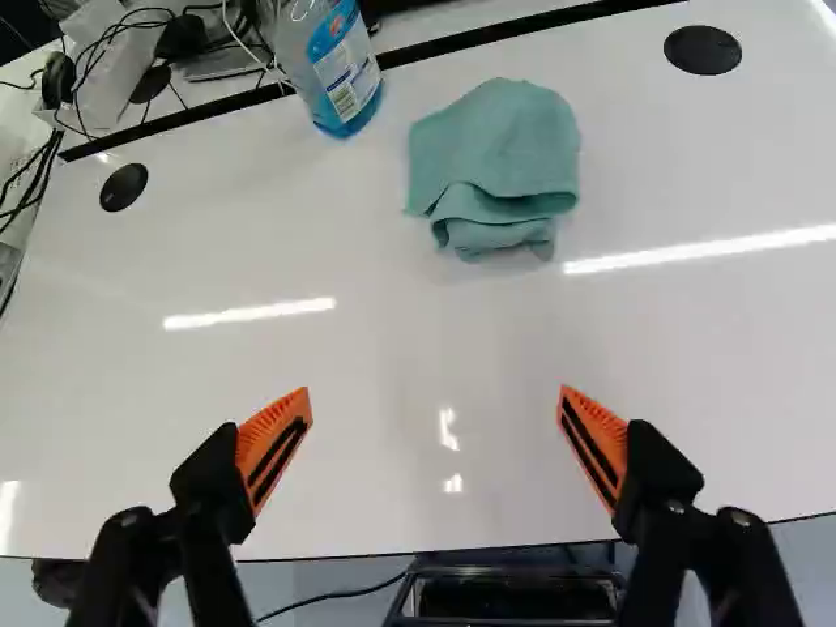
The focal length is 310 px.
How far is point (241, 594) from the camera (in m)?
0.082
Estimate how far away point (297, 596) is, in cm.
90.0
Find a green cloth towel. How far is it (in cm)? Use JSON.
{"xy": [491, 157], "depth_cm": 30.9}
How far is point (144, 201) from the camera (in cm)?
45.9
